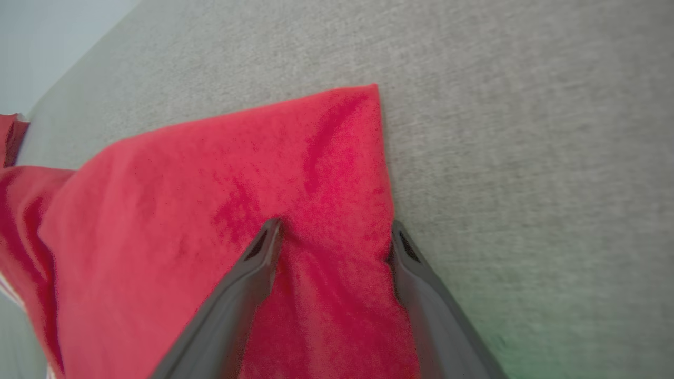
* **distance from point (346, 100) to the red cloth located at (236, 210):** 7 cm
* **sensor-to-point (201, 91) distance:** 16 cm
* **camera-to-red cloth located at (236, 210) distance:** 11 cm
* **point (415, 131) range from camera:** 10 cm
